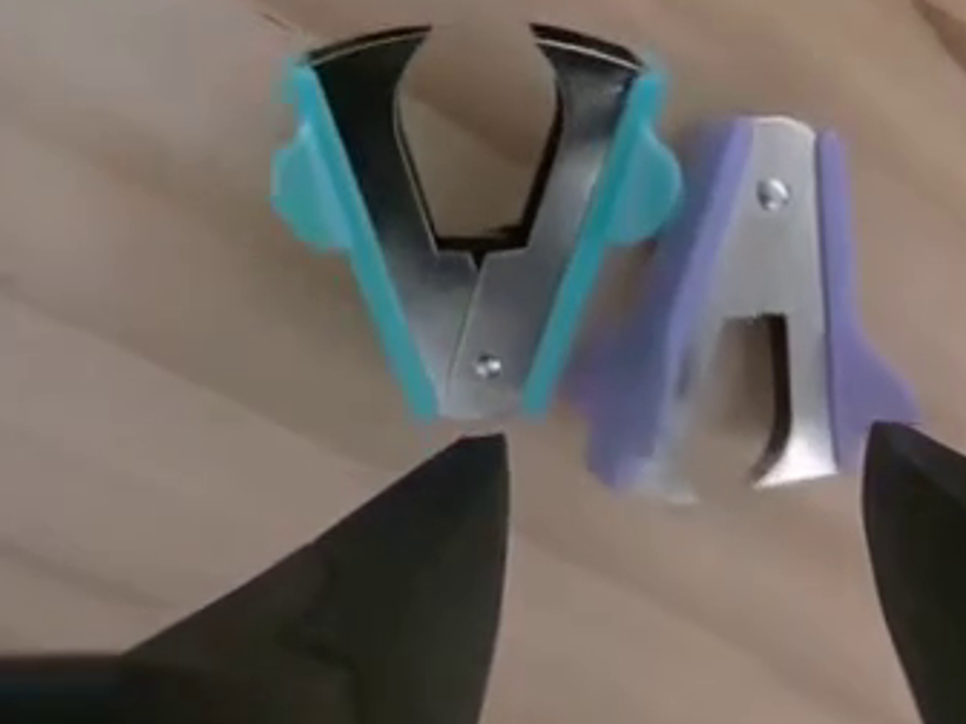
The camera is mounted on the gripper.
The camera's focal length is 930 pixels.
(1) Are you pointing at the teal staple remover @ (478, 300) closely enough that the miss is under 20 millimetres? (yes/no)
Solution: No
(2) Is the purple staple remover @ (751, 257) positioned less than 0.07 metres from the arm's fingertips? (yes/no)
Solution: Yes
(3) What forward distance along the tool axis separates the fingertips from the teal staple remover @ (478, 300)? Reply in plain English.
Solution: The teal staple remover @ (478, 300) lies ahead of the gripper tips, along the gripper axis, by 20 millimetres.
